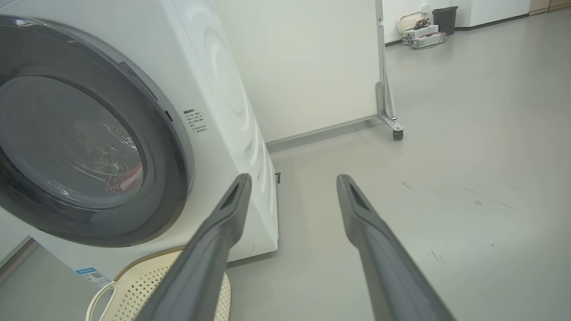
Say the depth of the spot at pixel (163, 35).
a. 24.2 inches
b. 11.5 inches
b
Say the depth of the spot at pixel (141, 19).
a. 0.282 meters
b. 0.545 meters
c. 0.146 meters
a
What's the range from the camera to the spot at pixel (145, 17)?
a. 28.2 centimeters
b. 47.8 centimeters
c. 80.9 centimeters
a
